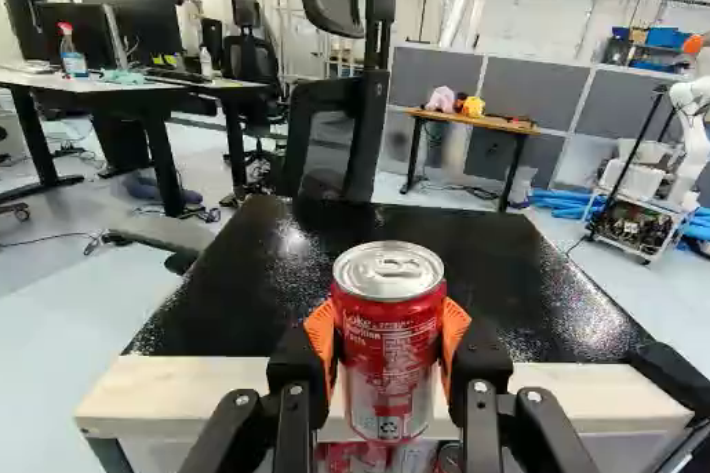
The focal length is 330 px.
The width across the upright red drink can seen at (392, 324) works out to 1.7 in.
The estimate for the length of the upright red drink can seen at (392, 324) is 4.3 in.
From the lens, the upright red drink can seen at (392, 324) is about 5.7 in away.
